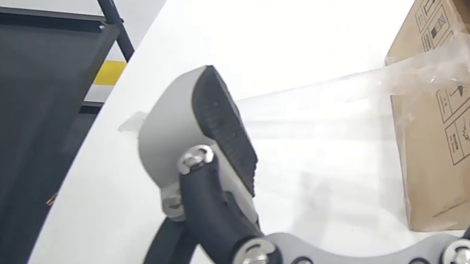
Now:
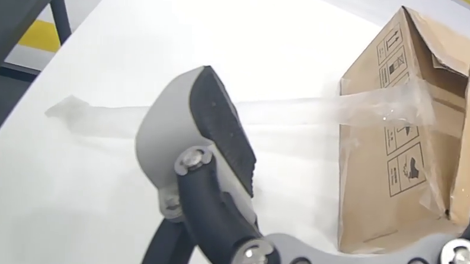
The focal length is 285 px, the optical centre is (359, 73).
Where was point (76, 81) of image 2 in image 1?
[141, 97]
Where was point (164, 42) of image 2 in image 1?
[212, 51]
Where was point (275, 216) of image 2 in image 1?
[339, 200]
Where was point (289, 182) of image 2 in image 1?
[348, 166]
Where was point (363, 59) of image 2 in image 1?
[403, 32]
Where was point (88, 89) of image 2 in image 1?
[152, 103]
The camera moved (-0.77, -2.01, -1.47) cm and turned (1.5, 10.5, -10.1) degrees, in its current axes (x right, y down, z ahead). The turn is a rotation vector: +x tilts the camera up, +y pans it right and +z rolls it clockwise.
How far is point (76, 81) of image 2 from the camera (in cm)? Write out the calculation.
Match in image 1: (141, 97)
Lens distortion: too large to triangulate
Depth by eye ≈ 26.0 cm
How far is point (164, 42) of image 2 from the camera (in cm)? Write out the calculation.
Match in image 1: (212, 51)
Lens distortion: too large to triangulate
Depth by eye ≈ 33.3 cm
